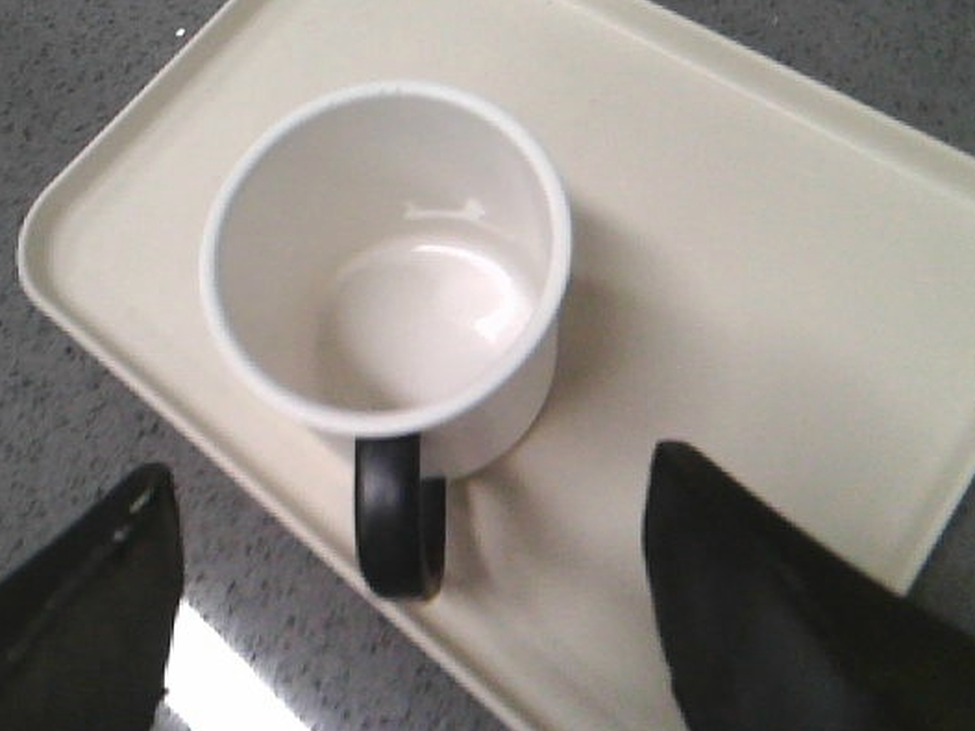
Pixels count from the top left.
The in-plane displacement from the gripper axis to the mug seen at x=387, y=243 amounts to 11 mm left and 32 mm down.
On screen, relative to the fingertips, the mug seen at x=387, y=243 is higher.
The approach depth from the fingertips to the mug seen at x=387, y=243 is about 205 mm.
